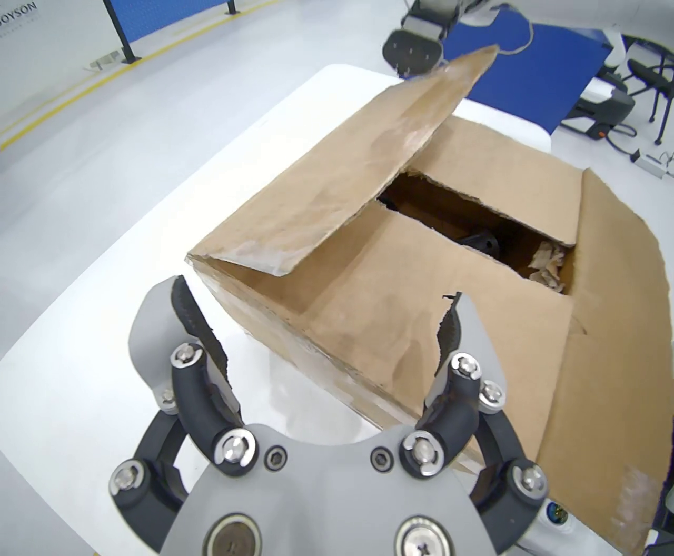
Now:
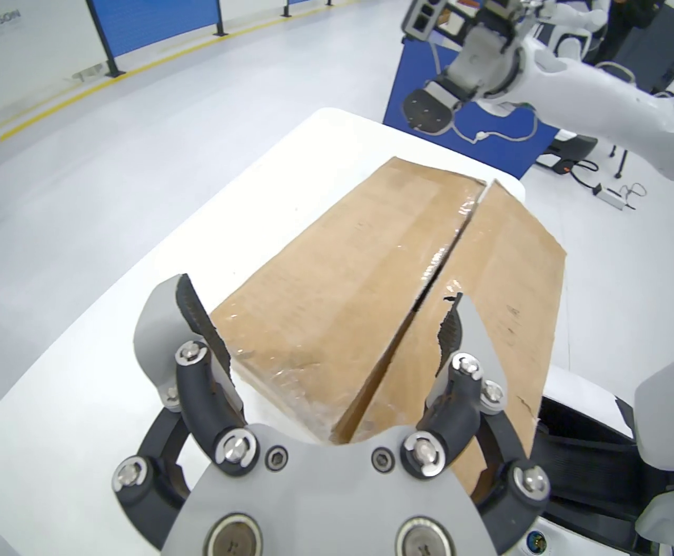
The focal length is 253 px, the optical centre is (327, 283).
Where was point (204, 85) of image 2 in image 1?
[217, 64]
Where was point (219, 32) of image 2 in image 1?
[230, 11]
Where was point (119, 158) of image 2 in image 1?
[138, 141]
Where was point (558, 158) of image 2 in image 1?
[592, 121]
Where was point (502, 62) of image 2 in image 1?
out of view
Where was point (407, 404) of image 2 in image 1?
[390, 304]
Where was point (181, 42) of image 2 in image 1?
[194, 23]
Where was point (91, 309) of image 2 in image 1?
[102, 257]
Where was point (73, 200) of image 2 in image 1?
[98, 183]
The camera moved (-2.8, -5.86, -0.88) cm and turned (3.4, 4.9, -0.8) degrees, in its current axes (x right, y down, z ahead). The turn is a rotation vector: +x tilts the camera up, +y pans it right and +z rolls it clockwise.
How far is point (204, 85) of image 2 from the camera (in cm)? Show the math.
Match in image 1: (217, 64)
Lens distortion: too large to triangulate
Depth ≈ 209.9 cm
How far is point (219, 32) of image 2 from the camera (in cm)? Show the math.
Match in image 1: (230, 11)
Lens distortion: too large to triangulate
Depth ≈ 269.8 cm
